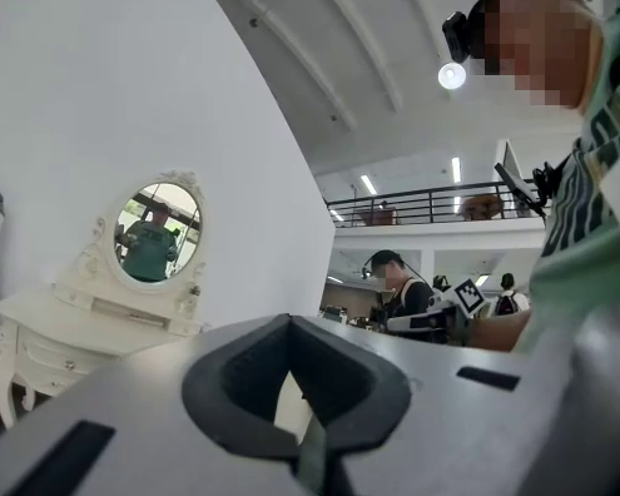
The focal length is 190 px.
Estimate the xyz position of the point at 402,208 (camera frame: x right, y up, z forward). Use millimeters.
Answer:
(2155, 867, 4153)

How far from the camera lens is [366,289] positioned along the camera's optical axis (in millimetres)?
7289

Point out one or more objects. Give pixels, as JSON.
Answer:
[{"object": "table", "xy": [77, 330]}]

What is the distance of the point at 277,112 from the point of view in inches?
58.86

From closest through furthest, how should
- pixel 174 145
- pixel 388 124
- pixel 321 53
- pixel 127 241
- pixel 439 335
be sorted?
pixel 439 335 → pixel 127 241 → pixel 174 145 → pixel 321 53 → pixel 388 124

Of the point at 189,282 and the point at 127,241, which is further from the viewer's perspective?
the point at 189,282

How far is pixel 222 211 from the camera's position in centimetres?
112.7

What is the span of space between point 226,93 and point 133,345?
1.654 meters

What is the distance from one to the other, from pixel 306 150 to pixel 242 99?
5.100m

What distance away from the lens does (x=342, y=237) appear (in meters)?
4.315

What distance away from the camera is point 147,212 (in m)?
0.788

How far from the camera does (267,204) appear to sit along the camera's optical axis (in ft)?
4.719

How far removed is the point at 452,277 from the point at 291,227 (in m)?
4.735

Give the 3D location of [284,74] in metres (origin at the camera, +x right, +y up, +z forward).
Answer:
(-0.520, 4.373, 3.603)

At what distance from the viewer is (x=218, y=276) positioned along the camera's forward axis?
1.126 metres

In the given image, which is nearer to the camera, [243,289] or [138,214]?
[138,214]

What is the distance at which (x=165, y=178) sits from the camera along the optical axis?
2.701ft

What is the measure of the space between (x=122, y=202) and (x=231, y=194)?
2.185ft
